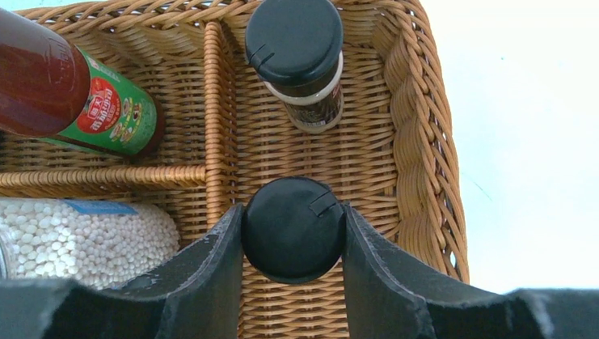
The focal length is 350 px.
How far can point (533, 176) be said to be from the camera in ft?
0.778

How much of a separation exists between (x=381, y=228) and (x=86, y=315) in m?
0.211

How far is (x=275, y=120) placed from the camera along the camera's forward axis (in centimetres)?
25.0

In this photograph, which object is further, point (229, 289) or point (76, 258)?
point (76, 258)

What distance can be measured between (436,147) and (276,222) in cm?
10.4

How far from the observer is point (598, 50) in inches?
9.62

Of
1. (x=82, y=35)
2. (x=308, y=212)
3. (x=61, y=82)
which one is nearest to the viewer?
(x=308, y=212)

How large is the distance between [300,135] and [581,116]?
0.195 metres

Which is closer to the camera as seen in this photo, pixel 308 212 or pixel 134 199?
pixel 308 212

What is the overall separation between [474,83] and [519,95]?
3.1 cm

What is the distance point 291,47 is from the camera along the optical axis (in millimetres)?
142

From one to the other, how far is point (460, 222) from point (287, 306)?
12.2 centimetres

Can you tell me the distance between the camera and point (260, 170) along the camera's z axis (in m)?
0.243

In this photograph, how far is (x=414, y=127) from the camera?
0.201 metres

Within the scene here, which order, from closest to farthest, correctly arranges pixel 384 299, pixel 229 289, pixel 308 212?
1. pixel 384 299
2. pixel 229 289
3. pixel 308 212

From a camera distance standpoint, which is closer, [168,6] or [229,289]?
[229,289]

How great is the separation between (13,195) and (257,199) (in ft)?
0.609

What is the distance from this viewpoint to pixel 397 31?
8.05 inches

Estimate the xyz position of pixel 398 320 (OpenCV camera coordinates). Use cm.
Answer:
(1.8, 2.8, 6.3)

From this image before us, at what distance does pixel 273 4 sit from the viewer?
5.74 inches

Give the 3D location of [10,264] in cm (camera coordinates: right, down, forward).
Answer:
(-9.1, 3.0, 10.8)

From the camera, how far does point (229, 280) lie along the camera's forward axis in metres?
0.093

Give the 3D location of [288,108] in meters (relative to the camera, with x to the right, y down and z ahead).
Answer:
(-0.006, -0.034, 0.193)
